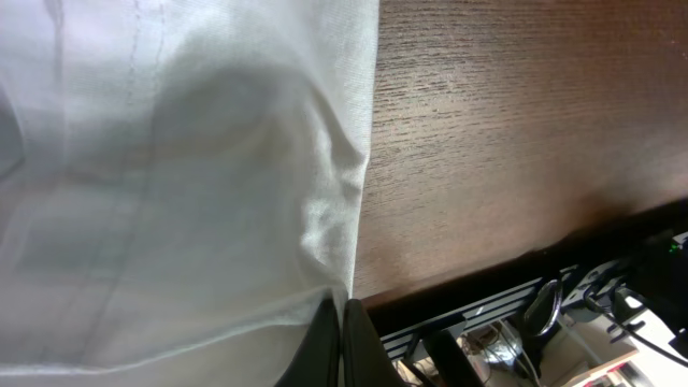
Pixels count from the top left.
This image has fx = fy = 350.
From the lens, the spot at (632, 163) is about 26.3 cm away.
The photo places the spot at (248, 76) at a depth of 11.1 cm.
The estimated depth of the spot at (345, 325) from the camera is 7.7 cm.
